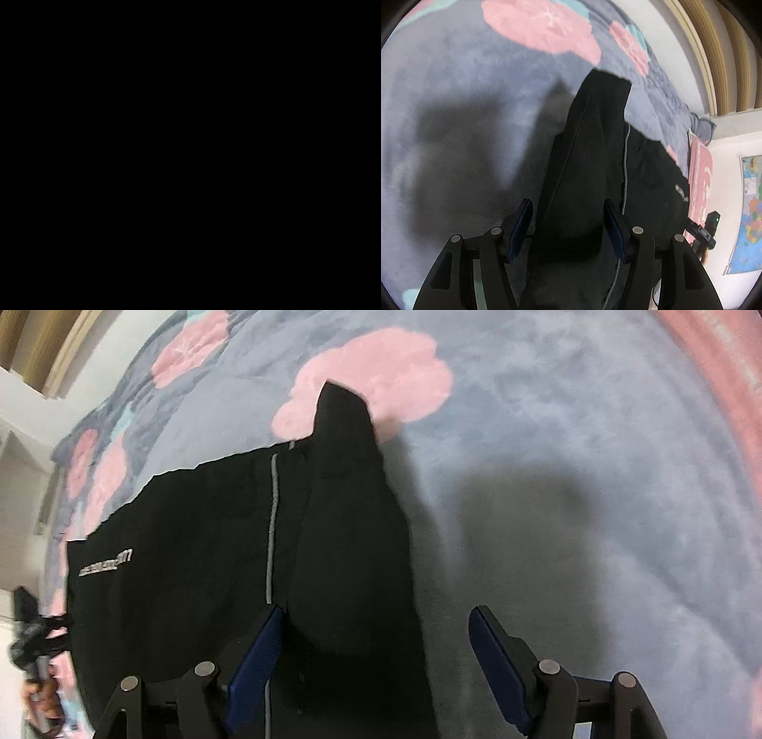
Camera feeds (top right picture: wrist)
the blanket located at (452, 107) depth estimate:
9.3 cm.
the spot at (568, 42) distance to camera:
17.9 cm.
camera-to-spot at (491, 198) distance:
11.0 cm.
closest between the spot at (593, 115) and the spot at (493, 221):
The spot at (493, 221).
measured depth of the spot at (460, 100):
9.7 cm.
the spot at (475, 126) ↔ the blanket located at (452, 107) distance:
3.0 cm.
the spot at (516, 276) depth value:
11.1 cm.
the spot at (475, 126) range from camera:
10.7 cm.
